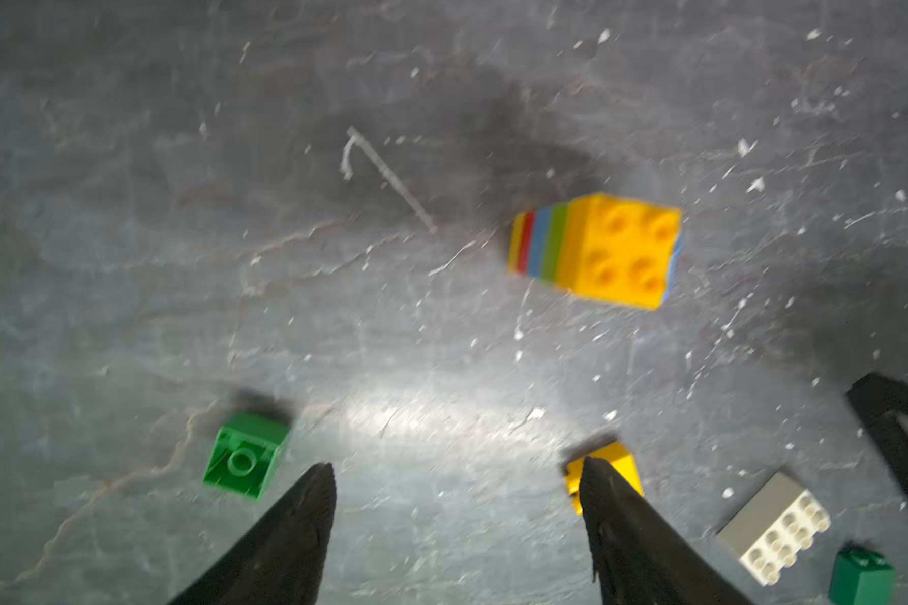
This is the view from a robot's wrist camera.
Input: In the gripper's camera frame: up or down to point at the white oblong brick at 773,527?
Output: Down.
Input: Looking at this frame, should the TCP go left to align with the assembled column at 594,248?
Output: No.
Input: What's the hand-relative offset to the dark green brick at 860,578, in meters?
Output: 0.296 m right, then 0.202 m down, then 0.072 m forward.
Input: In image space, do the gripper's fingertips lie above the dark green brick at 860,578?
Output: Yes.
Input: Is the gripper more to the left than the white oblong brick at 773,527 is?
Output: Yes.
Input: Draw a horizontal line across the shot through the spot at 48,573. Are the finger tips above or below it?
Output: Above.
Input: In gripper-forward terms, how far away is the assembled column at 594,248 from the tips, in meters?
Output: Roughly 0.044 m.
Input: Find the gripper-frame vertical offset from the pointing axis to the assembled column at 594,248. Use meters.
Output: 0.049 m up.
